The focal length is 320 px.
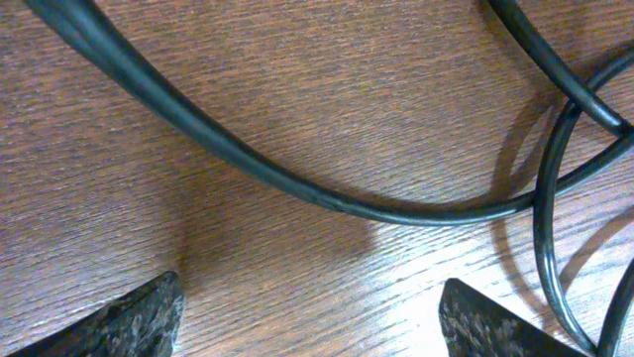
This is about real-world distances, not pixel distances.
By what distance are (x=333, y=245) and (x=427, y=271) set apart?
3.9cm

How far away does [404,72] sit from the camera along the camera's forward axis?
111 millimetres

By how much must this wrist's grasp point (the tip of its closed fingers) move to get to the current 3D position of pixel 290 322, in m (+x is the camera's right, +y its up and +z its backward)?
(-0.009, -0.017, -0.019)

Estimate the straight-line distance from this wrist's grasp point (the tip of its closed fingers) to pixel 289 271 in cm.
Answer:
1.9

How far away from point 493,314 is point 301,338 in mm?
69

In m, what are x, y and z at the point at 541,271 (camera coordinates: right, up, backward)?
(0.087, -0.036, -0.125)

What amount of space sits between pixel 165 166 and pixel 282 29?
0.056m

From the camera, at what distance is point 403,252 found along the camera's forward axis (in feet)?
0.392

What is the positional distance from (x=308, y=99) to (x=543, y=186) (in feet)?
0.304

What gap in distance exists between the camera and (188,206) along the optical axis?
102 millimetres

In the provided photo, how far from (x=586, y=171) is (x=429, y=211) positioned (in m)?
0.066

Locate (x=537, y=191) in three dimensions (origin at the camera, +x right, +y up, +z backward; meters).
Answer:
(0.083, -0.005, -0.120)

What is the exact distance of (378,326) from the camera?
12.2 centimetres

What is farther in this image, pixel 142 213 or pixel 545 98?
pixel 545 98

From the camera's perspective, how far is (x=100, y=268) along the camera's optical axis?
99mm

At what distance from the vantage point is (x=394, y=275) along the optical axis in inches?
4.72

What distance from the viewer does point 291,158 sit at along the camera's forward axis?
0.107m

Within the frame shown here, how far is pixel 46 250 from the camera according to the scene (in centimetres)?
9.5

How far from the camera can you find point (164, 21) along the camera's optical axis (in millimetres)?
94

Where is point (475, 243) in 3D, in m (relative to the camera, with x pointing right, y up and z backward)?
(0.062, -0.025, -0.126)

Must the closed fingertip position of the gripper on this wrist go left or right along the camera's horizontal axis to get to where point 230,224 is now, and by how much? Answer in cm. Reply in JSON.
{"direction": "left", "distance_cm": 2.8}

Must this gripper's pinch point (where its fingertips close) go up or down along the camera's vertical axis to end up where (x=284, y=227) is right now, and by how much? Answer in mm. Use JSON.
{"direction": "up", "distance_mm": 17}

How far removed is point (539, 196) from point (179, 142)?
0.422ft
